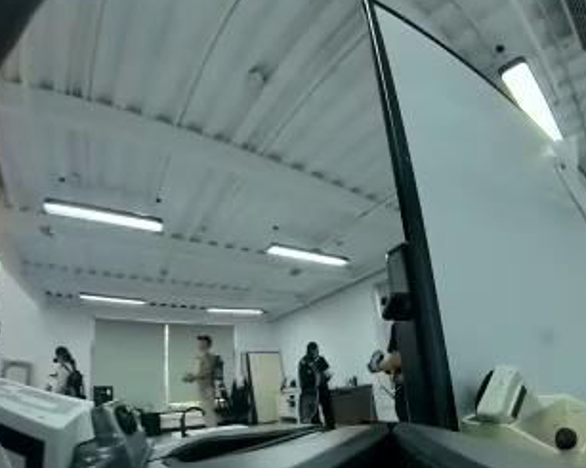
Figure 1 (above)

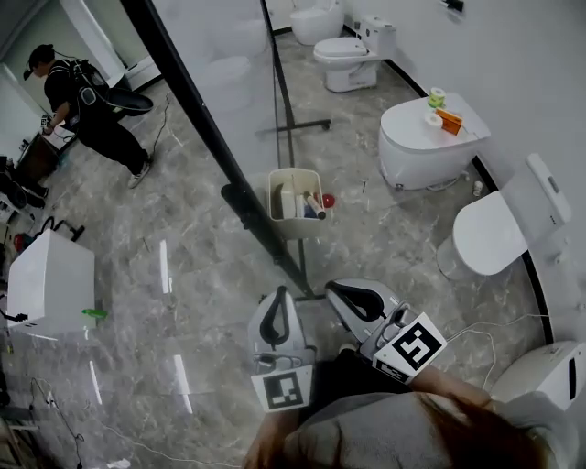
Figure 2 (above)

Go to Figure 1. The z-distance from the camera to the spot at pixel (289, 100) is 198 cm.
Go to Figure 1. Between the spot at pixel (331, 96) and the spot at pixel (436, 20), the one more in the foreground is the spot at pixel (436, 20).
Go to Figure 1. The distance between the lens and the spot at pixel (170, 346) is 560 cm.
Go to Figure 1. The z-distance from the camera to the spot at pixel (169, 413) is 516 cm.
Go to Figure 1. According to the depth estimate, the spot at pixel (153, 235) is 362 cm from the camera.
